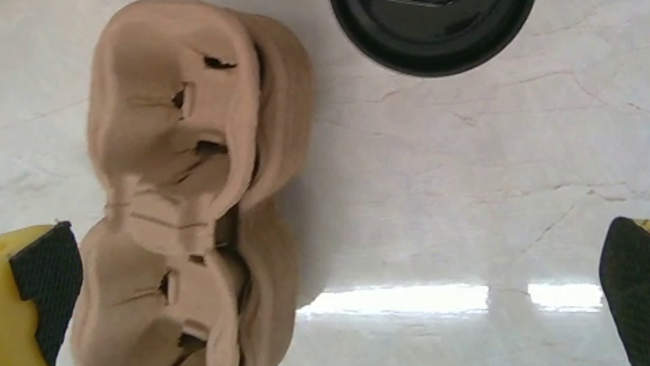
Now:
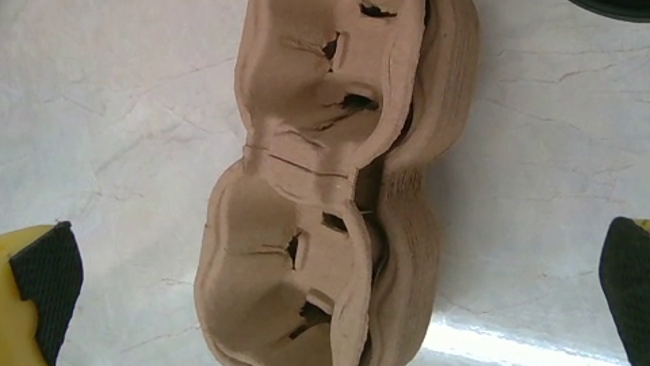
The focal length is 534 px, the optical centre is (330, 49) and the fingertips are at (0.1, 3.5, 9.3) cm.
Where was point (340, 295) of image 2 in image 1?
[212, 328]
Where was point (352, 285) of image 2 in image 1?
[221, 321]
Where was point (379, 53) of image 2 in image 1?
[225, 102]
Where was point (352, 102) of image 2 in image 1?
[204, 147]
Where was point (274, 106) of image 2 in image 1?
[130, 163]
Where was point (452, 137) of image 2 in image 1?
[296, 167]
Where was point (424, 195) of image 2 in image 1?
[278, 218]
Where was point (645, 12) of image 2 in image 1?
[427, 73]
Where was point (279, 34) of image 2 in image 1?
[127, 96]
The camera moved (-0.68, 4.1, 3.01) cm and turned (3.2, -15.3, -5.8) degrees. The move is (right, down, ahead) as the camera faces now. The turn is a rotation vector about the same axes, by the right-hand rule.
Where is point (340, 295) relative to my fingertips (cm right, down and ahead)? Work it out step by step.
Match in image 1: (212, 328)
Lens distortion: small
Corrected for the turn = (212, 328) rotated by (-3.2, 15.3, 5.8) degrees = (326, 352)
Shift in y = 352 - 295 = 57 px
Pixels from centre = 352 - 49 = 303 px
Depth = (focal length × move down - pixels from centre × move ahead) / shift = (534 × 4.1 - 303 × 3.01) / 57 = (2189.4 - 912.03) / 57 = 1277.37 / 57 = 22.4 cm
Right of the camera = (x - centre x) × depth / focal length = (340 - 330) × 22.4 / 534 = 0.4 cm
Down from the camera = (y - centre y) × depth / focal length = (295 - 49) × 22.4 / 534 = 10.3 cm
Offset = (right, down, depth) - fingertips = (0.4, 10.3, 22.4) - (0.1, 3.5, 9.3) = (0.3, 6.8, 13.1) cm
Between the fingers? no
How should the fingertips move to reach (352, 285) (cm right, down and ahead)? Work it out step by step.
Match in image 1: (221, 321)
Lens distortion: small
Corrected for the turn = (221, 321) rotated by (-3.2, 15.3, 5.8) degrees = (335, 347)
Shift in y = 347 - 285 = 62 px
Pixels from centre = 347 - 49 = 298 px
Depth = (focal length × move down - pixels from centre × move ahead) / shift = (534 × 4.1 - 298 × 3.01) / 62 = (2189.4 - 896.98) / 62 = 1292.42 / 62 = 20.8 cm
Right of the camera = (x - centre x) × depth / focal length = (352 - 330) × 20.8 / 534 = 0.9 cm
Down from the camera = (y - centre y) × depth / focal length = (285 - 49) × 20.8 / 534 = 9.2 cm
Offset = (right, down, depth) - fingertips = (0.9, 9.2, 20.8) - (0.1, 3.5, 9.3) = (0.8, 5.7, 11.5) cm
Between the fingers? no
